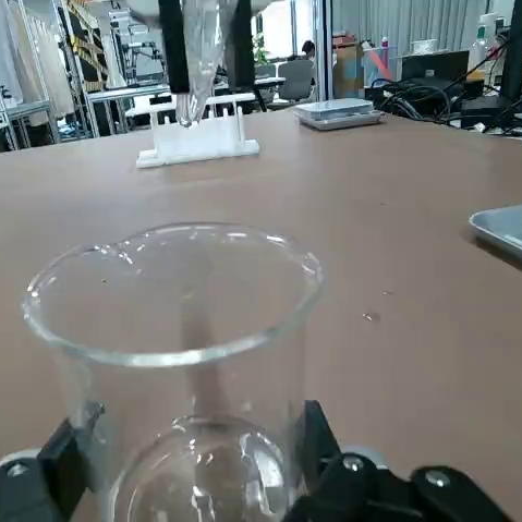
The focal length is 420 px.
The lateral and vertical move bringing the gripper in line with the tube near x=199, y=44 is 4 mm left and 153 mm up.
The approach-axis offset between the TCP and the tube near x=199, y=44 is 64 mm.
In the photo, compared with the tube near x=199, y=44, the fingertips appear lower.
